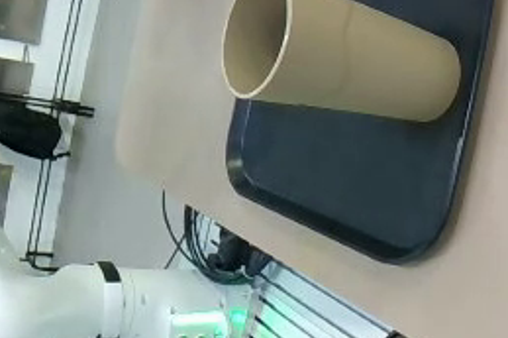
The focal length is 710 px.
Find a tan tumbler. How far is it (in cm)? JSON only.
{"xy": [303, 44], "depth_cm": 41.4}
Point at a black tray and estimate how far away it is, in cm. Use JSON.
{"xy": [371, 181], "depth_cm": 57.0}
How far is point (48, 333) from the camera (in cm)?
92.5
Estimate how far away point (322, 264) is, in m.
0.619
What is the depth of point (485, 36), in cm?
45.3
